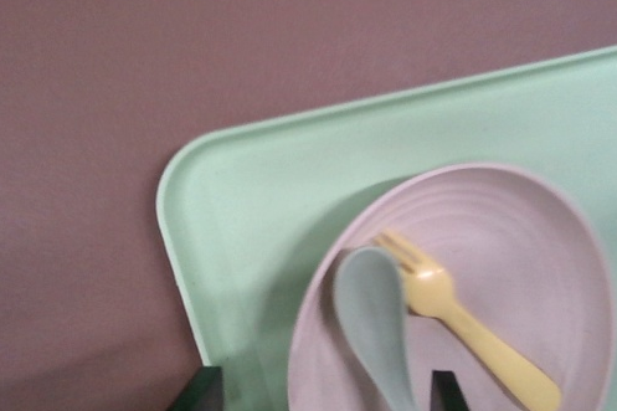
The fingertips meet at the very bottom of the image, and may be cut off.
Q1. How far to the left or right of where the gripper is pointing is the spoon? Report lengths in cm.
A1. right by 1.6

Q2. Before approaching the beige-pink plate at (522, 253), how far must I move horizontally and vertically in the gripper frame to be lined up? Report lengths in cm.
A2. right by 10.5, up by 3.6

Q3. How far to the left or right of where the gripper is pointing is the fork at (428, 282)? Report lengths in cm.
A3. right by 4.8

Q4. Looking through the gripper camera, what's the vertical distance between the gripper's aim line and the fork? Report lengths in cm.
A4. up by 2.5

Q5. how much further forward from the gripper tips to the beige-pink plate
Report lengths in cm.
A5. 11.5

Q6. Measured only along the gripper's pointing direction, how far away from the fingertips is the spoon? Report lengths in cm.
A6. 7.0

